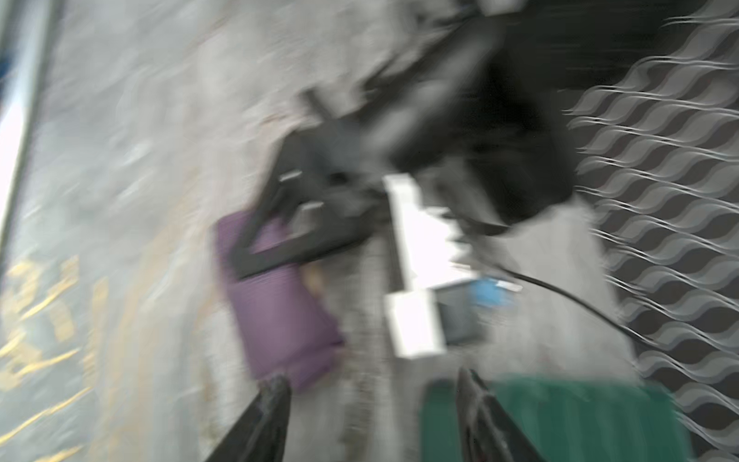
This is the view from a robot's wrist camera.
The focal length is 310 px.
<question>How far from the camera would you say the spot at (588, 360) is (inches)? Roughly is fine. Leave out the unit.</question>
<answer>16</answer>
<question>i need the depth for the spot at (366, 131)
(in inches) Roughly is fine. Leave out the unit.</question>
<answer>7</answer>
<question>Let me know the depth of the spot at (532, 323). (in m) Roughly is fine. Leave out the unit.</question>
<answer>0.37</answer>
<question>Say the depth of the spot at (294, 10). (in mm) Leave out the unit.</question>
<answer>299</answer>
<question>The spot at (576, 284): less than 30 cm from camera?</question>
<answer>no</answer>
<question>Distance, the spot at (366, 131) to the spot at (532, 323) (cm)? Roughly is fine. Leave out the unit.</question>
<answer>32</answer>
